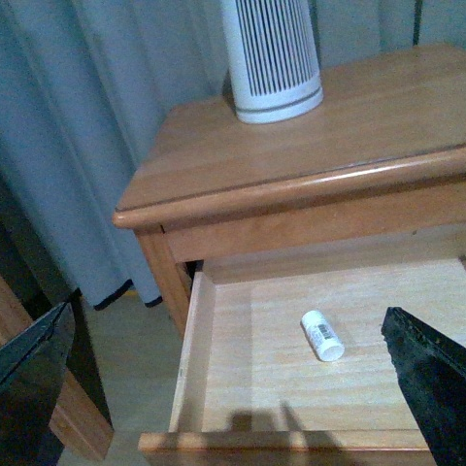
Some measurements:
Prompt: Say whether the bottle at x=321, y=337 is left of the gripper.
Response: no

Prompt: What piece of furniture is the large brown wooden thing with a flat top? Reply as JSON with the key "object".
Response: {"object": "wooden cabinet with a drawer"}

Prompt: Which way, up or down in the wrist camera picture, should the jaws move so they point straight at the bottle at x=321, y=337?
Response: down

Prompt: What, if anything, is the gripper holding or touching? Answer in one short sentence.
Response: The gripper isn't holding anything.

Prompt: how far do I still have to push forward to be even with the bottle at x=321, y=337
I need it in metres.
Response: approx. 0.25 metres

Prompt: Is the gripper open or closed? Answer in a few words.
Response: It is open.

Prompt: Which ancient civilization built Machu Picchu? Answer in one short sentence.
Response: Machu Picchu was built by the Inca.

